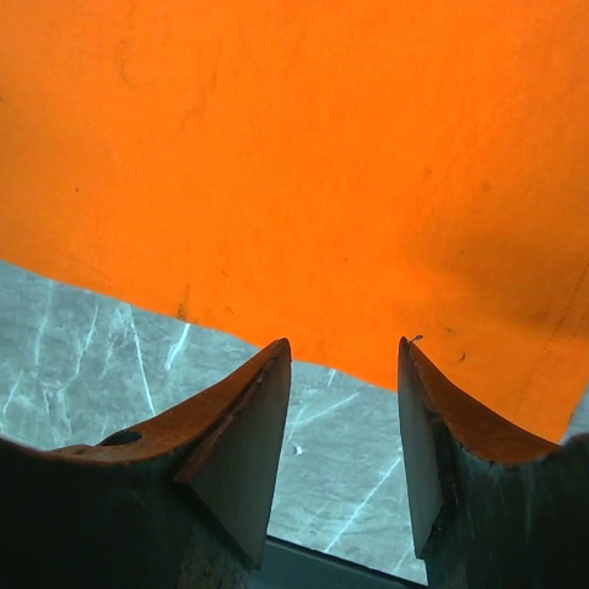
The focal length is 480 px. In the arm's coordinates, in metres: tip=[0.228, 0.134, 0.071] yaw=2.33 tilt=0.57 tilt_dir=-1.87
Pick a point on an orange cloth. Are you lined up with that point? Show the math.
Orange cloth: pixel (338, 177)
Where the gripper would land: (391, 283)
Offset right in the image ≈ -0.022 m
Offset up in the image ≈ 0.043 m
Image right, in the arm's axes = (cos(yaw), sin(yaw)) = (cos(2.33), sin(2.33)) = (-0.688, 0.725)
Image up, in the arm's axes = (-sin(yaw), cos(yaw)) = (-0.725, -0.688)
Move = offset right × image right + offset up × image up = -0.022 × (-0.688, 0.725) + 0.043 × (-0.725, -0.688) = (-0.016, -0.046) m
Goal = tip + move = (0.228, 0.134) + (-0.016, -0.046) = (0.212, 0.088) m
Length of the move = √((-0.016)² + (-0.046)²) = 0.049 m
Lined up (within 0.02 m)? 0.049 ≥ 0.02, so no
